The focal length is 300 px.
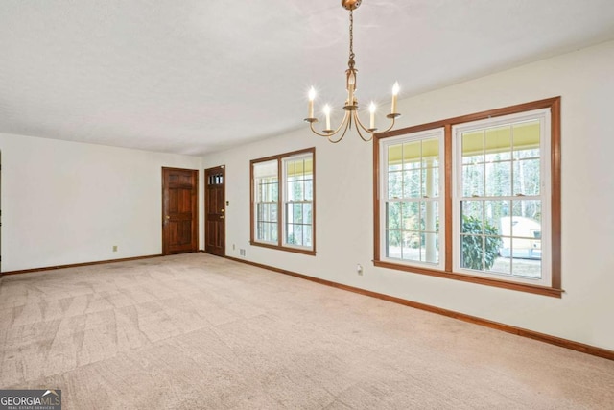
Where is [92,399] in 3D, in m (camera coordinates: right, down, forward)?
(-1.36, 1.23, 1.90)

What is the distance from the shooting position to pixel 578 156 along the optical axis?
8.48 feet

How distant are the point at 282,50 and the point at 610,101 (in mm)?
2703

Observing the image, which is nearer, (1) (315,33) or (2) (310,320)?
(1) (315,33)

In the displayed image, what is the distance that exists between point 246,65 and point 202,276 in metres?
3.74

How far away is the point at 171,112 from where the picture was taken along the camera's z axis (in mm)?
4215

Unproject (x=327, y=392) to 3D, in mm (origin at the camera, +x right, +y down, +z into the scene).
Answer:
(136, 1238, 1991)

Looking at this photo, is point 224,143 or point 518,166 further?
point 224,143

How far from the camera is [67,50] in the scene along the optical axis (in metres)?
2.49

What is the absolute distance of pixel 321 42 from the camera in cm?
240

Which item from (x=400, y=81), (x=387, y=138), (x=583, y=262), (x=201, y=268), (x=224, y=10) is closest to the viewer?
(x=224, y=10)

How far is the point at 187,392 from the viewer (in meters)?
1.99

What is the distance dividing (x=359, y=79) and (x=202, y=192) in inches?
231

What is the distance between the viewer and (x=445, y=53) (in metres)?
2.59

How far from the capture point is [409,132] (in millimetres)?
3705

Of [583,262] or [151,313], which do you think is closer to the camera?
[583,262]

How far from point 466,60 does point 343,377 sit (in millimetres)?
2869

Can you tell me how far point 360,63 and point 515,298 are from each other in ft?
8.77

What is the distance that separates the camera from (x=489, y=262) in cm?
334

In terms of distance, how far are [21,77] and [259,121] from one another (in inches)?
106

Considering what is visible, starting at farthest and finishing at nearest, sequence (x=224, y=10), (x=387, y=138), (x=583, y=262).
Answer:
(x=387, y=138)
(x=583, y=262)
(x=224, y=10)

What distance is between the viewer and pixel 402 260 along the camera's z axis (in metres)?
3.80

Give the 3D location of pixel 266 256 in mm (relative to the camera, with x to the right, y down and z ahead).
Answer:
(-795, 1010, 5867)
